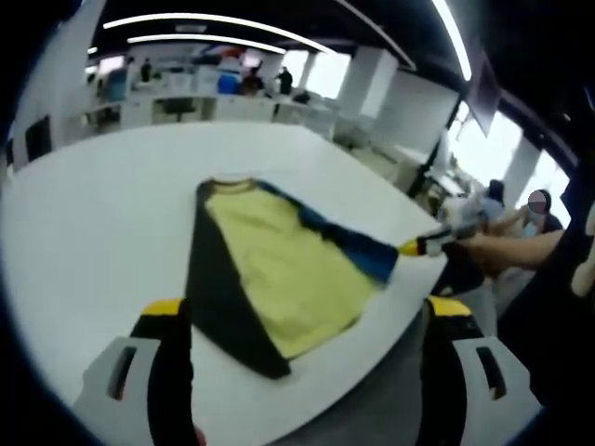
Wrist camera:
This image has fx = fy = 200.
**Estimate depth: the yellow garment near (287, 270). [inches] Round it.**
approximately 14 in

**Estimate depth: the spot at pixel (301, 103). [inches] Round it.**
approximately 109 in

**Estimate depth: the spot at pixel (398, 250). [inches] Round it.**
approximately 15 in

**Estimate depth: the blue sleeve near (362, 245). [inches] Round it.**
approximately 17 in

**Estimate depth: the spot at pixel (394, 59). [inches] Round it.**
approximately 123 in

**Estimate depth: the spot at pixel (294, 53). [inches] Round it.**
approximately 220 in

